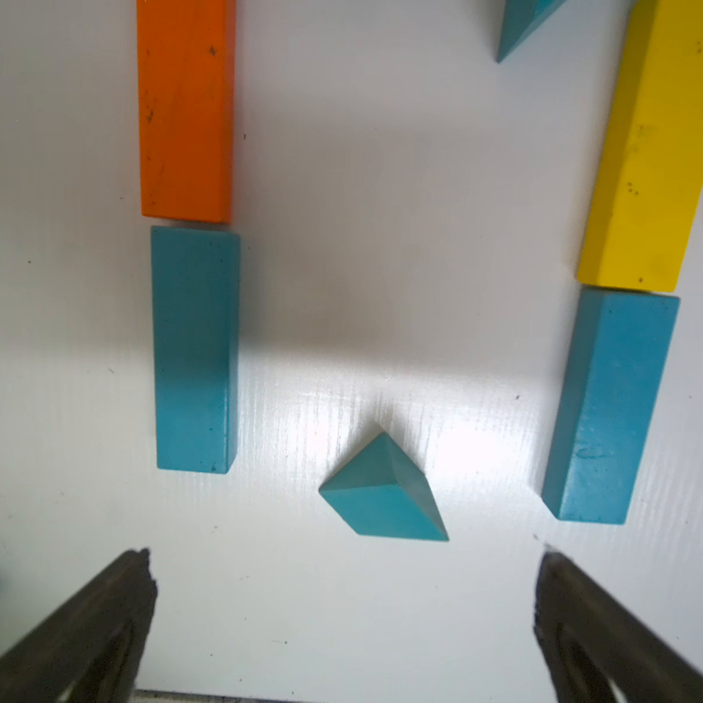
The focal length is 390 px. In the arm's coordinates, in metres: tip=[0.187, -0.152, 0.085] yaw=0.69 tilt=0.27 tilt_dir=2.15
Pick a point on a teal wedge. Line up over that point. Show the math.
Teal wedge: at (381, 493)
Spot straight below the gripper: (338, 436)
Error right in the image ≈ 0.015 m
Error up in the image ≈ -0.007 m
Image right, in the arm's axes = (cos(yaw), sin(yaw)) = (cos(0.69), sin(0.69)) = (0.771, 0.637)
Image up, in the arm's axes = (-sin(yaw), cos(yaw)) = (-0.637, 0.771)
Move = error right × image right + error up × image up = 0.015 × (0.771, 0.637) + (-0.007) × (-0.637, 0.771) = (0.016, 0.004) m
Target = tip + move = (0.187, -0.152) + (0.016, 0.004) = (0.203, -0.148) m
Length of the move = √(0.016² + 0.004²) = 0.016 m
Lined up already (within 0.02 m)? 0.016 < 0.02, so yes
